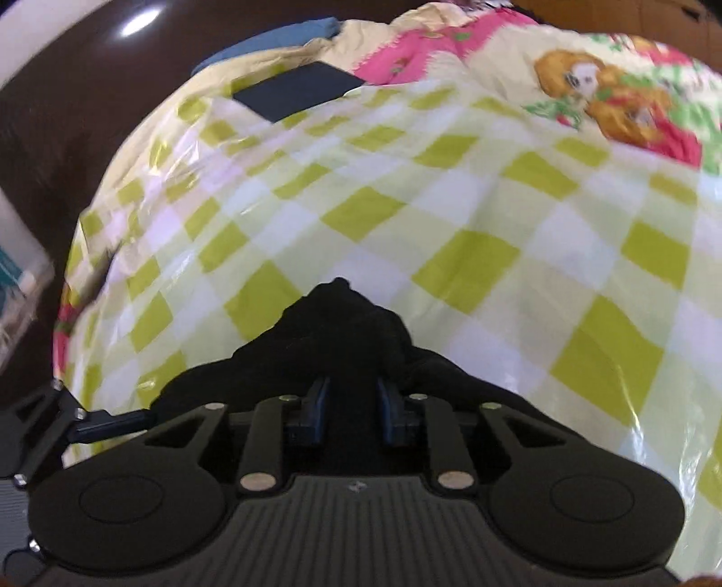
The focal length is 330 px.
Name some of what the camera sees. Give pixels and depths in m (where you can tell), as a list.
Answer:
- pants (342, 325)
- dark headboard (67, 104)
- blue pillow (270, 40): 0.598 m

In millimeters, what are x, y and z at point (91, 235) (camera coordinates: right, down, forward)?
(-518, -133, 514)

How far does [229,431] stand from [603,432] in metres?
0.16

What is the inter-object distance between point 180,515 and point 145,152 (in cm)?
72.8

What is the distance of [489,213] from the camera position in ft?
0.73

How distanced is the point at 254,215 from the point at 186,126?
1.143 ft

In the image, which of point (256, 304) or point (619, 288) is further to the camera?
point (256, 304)

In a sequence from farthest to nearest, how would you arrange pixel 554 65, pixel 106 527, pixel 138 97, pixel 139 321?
1. pixel 138 97
2. pixel 554 65
3. pixel 139 321
4. pixel 106 527

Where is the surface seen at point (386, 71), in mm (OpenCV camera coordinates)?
(70, -477, 580)

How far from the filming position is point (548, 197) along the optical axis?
0.21 m

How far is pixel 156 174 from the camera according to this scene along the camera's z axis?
535 millimetres

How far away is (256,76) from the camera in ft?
1.85

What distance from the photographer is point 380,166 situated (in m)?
0.32

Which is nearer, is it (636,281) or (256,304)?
(636,281)

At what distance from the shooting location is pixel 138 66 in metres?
0.58

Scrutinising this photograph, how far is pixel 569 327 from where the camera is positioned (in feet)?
0.51

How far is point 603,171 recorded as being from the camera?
0.24m

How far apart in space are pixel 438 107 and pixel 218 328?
36.3 centimetres
